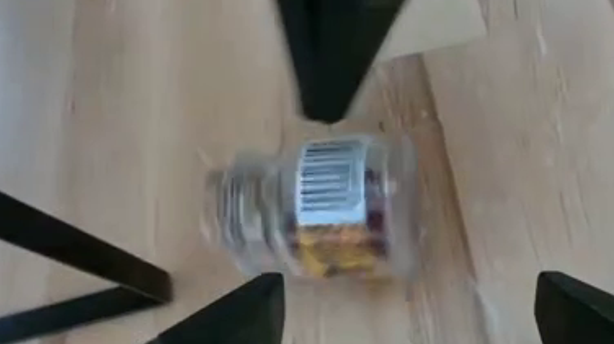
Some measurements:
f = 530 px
Does the jar sit within 2in of the gripper's aim axis? yes
Which way — right or left — should the gripper move to back off from the barcode label? right
Should the gripper go down or up in the frame to widen its gap from the barcode label? down
